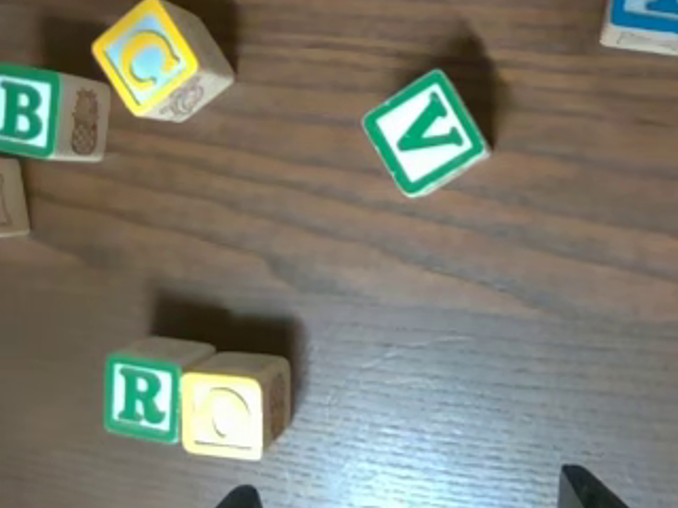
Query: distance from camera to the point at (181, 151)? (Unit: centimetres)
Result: 27.0 cm
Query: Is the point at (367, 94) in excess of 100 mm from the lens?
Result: Yes
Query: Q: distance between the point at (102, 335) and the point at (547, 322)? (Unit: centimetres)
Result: 17.8 cm
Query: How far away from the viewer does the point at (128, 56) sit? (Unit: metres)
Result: 0.239 m
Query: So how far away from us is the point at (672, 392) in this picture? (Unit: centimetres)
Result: 22.8 cm
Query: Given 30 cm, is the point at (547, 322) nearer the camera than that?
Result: Yes
